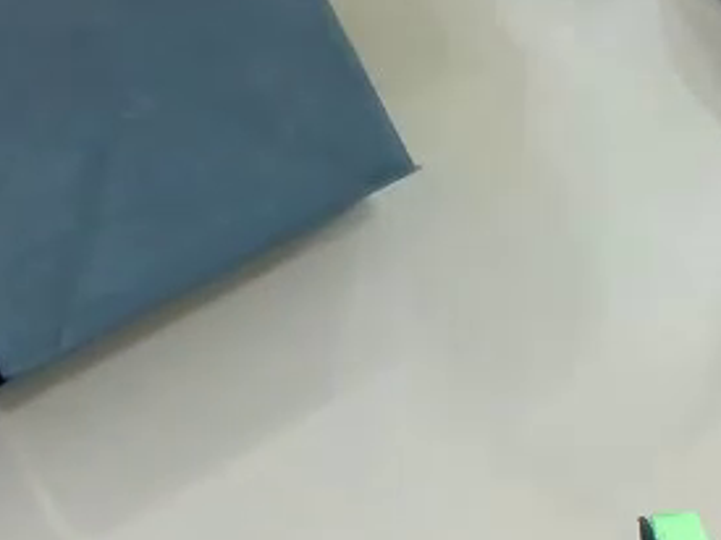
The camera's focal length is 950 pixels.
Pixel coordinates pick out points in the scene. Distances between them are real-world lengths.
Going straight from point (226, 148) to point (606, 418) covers 247 mm.
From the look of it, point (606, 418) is 497 mm from the camera.
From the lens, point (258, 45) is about 426 mm away.
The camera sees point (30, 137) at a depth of 376 mm.
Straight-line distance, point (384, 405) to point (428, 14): 249 mm.
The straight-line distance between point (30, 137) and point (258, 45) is 113 mm.
